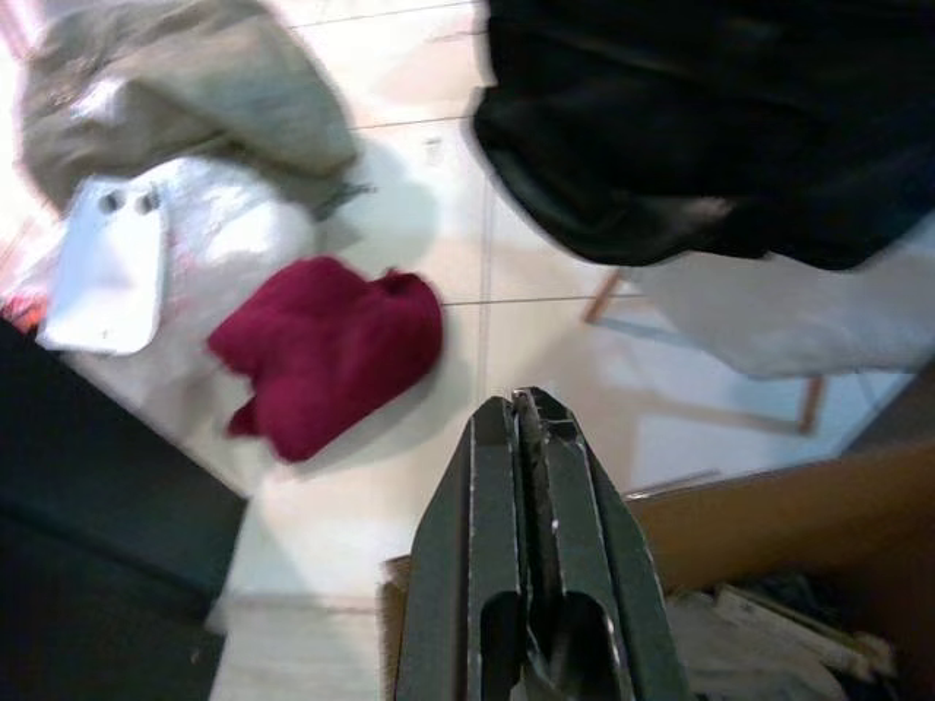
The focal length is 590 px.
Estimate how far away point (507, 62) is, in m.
0.57
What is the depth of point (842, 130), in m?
0.41
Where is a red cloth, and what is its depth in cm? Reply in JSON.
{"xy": [329, 342], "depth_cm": 86.8}
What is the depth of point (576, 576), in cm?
6.6
